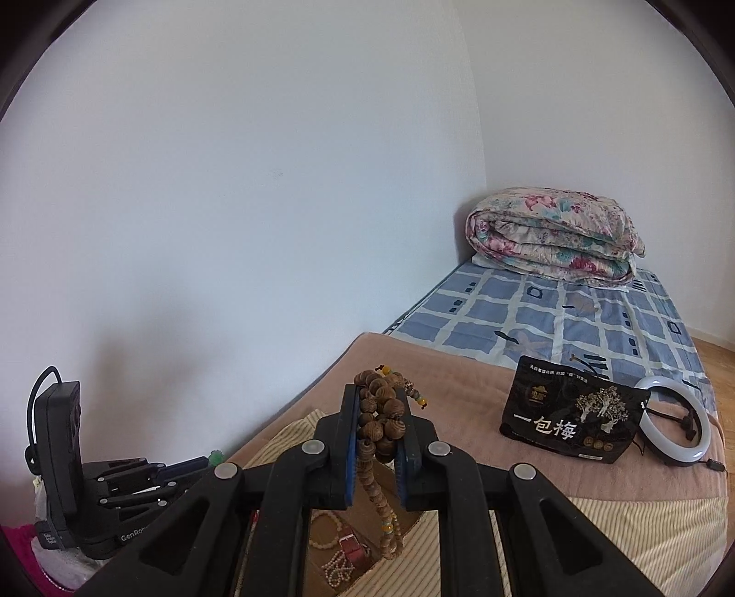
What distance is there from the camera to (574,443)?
1.071 ft

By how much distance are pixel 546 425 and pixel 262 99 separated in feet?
2.31

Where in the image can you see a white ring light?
(680, 423)

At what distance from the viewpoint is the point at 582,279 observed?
0.85 meters

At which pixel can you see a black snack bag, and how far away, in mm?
[570,423], 333 mm

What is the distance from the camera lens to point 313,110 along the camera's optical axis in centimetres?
43.3

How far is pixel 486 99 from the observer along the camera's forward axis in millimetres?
1055

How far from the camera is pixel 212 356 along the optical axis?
408mm

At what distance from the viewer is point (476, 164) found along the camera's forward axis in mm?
1157

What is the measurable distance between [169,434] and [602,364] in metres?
0.91

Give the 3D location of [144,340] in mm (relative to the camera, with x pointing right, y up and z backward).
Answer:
(-322, -29, -310)

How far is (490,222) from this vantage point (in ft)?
3.19

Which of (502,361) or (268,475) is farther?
(502,361)

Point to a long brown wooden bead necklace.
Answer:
[381, 413]

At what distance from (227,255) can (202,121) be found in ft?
0.73

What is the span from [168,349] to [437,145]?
3.188 feet

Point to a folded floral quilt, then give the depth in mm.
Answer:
(556, 234), 847 mm

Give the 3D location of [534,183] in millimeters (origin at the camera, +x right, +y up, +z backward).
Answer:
(843, 703, -1154)

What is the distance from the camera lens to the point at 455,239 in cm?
108.2

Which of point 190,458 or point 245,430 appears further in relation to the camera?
point 245,430

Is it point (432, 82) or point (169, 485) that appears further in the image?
point (432, 82)
